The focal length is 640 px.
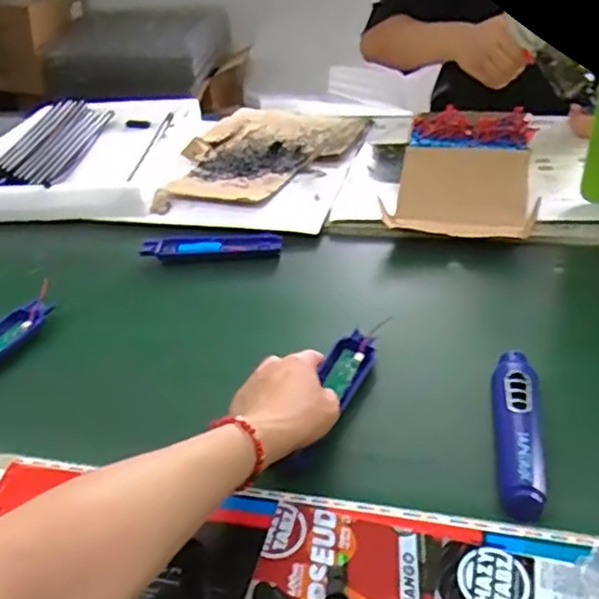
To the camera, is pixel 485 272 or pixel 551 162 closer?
pixel 485 272

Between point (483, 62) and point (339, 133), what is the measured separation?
0.25 metres

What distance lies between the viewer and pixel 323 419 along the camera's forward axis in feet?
1.56

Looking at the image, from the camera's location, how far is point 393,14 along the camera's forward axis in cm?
112.8

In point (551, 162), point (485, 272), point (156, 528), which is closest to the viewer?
point (156, 528)

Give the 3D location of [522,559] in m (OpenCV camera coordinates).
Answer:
(0.145, 0.169, 0.413)

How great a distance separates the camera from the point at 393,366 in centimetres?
63.9

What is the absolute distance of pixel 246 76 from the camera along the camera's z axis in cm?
245.8

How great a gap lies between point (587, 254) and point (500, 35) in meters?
0.39

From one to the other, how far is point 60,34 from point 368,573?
2.73 metres

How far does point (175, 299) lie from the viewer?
73.3 centimetres

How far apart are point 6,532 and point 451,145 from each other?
2.462ft

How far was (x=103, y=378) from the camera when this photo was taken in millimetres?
662

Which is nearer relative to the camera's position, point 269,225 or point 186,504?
point 186,504

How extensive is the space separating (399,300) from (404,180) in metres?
0.20

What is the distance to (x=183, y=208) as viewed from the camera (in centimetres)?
89.2

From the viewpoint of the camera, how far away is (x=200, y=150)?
1033 millimetres

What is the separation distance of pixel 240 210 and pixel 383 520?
20.63 inches

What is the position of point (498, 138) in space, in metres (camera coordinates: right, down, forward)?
(0.273, -0.220, 0.869)

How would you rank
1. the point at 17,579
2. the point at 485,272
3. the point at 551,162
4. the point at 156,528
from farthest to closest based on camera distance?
the point at 551,162 → the point at 485,272 → the point at 156,528 → the point at 17,579

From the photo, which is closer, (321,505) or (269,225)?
(321,505)

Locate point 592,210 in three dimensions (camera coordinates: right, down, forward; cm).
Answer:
(36.8, -11.2, 79.7)

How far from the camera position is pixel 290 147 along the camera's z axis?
40.13 inches
